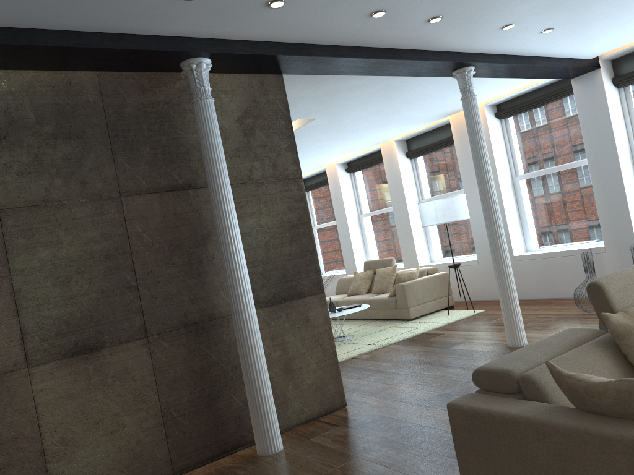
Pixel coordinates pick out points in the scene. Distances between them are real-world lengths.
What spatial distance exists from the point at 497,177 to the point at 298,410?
5.34 metres

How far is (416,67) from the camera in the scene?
5.26 m

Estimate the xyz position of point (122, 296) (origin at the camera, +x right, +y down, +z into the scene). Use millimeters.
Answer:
(-1338, 408, 3785)

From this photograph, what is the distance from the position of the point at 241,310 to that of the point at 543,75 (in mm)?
4896

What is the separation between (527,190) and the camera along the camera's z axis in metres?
8.29

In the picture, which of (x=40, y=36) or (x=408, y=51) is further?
(x=408, y=51)

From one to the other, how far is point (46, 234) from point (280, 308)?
1812 mm

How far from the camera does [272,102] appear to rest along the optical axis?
15.2 ft

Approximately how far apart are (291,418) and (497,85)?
5090 millimetres

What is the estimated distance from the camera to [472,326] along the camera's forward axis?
23.0 ft

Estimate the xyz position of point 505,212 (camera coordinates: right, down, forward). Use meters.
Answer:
(2.84, -0.38, 8.28)

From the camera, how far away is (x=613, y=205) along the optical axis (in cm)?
694

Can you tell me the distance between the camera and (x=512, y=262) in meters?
8.31

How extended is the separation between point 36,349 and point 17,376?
7.5 inches

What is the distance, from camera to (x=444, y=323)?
7500 millimetres

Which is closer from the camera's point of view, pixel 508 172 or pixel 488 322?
pixel 488 322

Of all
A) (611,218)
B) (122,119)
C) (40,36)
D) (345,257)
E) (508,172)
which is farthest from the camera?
(345,257)

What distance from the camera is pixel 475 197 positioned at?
8684 mm

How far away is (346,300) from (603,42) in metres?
5.42

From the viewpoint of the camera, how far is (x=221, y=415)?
407cm

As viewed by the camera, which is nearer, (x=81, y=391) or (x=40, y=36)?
(x=40, y=36)

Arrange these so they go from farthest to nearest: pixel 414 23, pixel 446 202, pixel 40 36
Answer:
pixel 446 202
pixel 414 23
pixel 40 36

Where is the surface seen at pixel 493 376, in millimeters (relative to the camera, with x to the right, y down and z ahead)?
(804, 634, 2506)
